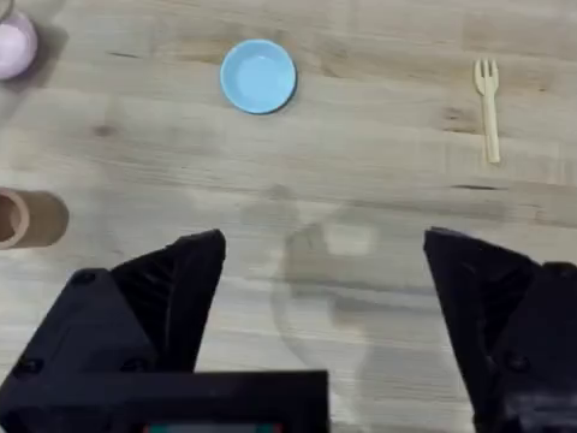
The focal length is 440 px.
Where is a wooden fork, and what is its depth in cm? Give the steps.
Location: (489, 107)
Edge pixels: (484, 58), (493, 162)
Span in the image = √((493 − 484)² + (162 − 58)²) = 104 px
Actual span ≈ 11.5 cm
Depth = focal length × actual span / span in the image = 440 × 11.5 / 104 = 48.7 cm
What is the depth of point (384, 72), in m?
0.480
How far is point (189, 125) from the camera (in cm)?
47.1
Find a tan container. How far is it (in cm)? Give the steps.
Location: (15, 217)
Edge pixels: (18, 189), (18, 248)
Span in the image = 248 − 189 = 59 px
Actual span ≈ 5.5 cm
Depth = focal length × actual span / span in the image = 440 × 5.5 / 59 = 41.0 cm
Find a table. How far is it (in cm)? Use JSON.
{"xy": [351, 156], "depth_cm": 47.5}
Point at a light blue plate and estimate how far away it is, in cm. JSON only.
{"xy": [256, 76], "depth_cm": 47.0}
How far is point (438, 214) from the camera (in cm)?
47.6
